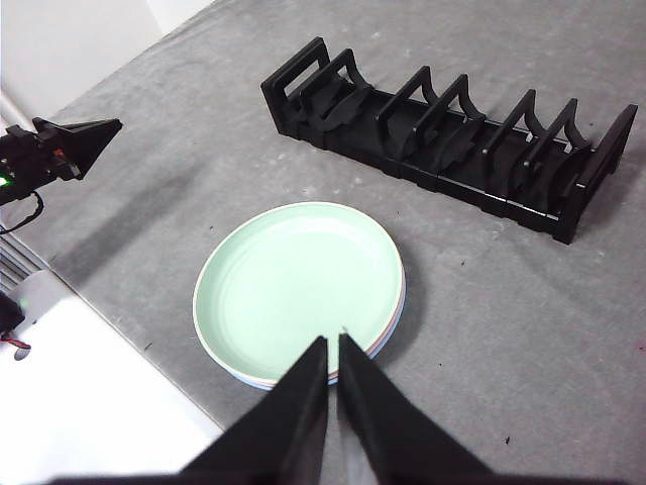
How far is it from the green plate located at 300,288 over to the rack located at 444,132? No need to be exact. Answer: 0.25 metres
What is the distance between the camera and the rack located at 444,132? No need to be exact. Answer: 0.53 metres
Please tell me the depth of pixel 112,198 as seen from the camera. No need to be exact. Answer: 0.63 metres
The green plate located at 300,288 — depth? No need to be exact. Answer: 0.46 metres
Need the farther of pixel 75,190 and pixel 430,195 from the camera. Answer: pixel 75,190
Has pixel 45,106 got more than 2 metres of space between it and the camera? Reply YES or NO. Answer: NO
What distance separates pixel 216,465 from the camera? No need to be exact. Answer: 0.07 metres
